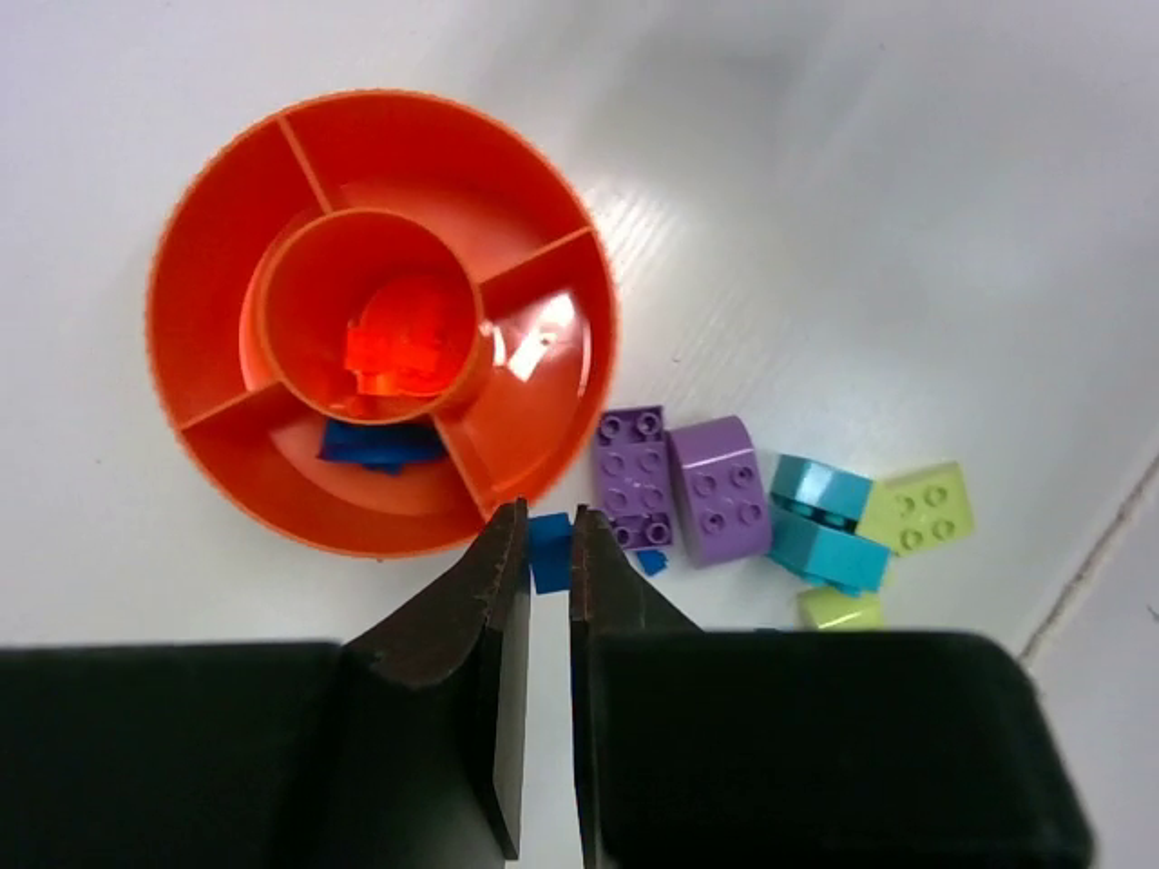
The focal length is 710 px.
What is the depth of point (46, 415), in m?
0.30
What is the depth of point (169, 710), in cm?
3.2
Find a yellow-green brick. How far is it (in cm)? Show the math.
Pixel: (919, 511)
Endpoints: (903, 477), (921, 549)
Span in pixels = √((921 - 903)² + (549 - 477)²) = 74 px
Physical span ≈ 3.4 cm
Depth = focal length · physical span / span in pixels = 710 · 3.4 / 74 = 32.6 cm
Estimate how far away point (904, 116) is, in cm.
33.4
